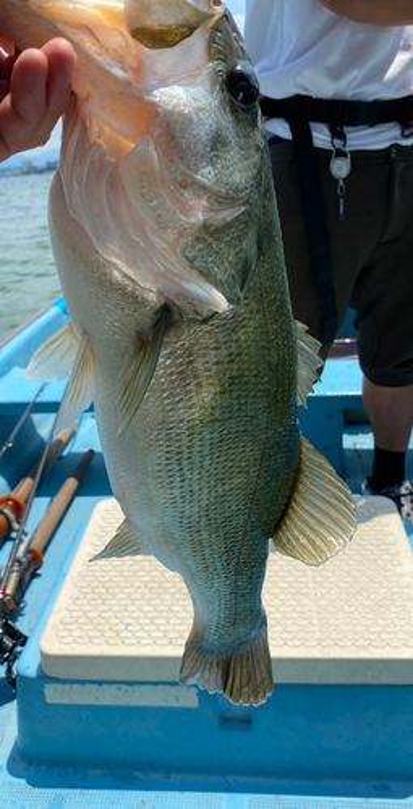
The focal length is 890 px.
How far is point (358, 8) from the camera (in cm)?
86.3
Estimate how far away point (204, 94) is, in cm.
49.9
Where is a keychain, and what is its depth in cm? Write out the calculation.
Position in the image: (340, 165)
Endpoints: (337, 127), (342, 220)
Apparent span = sqrt((342 - 337)^2 + (220 - 127)^2) = 93 px
Real span: about 10.5 cm
Distance from the camera = focal length * real span / apparent span = 890 * 10.5 / 93 = 100.5 cm
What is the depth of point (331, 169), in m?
0.996
